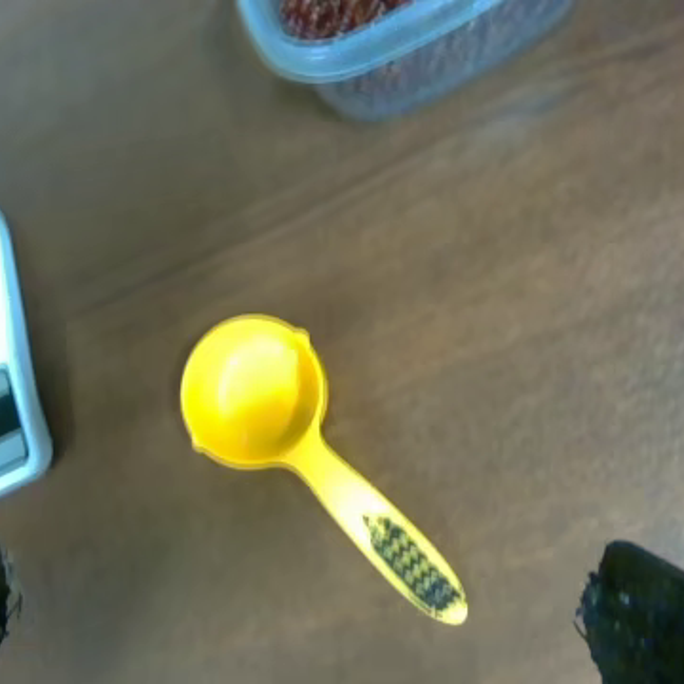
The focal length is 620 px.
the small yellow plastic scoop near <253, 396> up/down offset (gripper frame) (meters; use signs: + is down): 0.070
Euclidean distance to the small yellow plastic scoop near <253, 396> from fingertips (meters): 0.192
